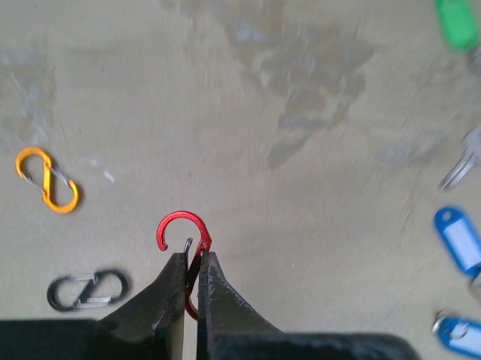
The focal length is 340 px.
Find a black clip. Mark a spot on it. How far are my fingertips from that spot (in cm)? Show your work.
Where the fingertips would meet: at (195, 260), depth ≈ 14.8 cm
Black clip: at (85, 301), depth ≈ 21.7 cm
Ahead = object depth - fingertip depth = 21.7 - 14.8 = 6.9 cm
Right of the fingertips ≈ -7.4 cm
Down from the fingertips ≈ 3.8 cm
Straight-line distance = sqrt(ahead^2 + right^2 + down^2) = sqrt(6.9^2 + (-7.4)^2 + 3.8^2) = 10.8 cm
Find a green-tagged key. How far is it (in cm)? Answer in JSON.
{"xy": [457, 17], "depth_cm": 23.8}
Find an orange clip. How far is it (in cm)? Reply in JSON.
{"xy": [28, 151], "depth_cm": 22.8}
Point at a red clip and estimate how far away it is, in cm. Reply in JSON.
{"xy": [204, 244], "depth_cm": 14.5}
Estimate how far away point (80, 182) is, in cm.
22.7
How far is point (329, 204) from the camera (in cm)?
22.6
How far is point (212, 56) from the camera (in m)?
0.238
